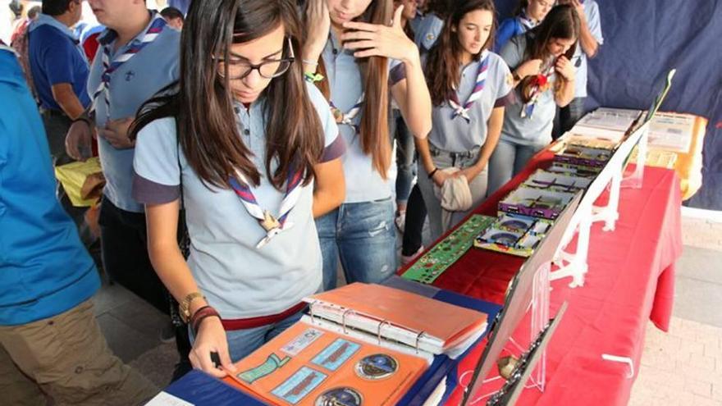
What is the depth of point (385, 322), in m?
0.934
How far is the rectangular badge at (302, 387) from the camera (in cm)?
80.7
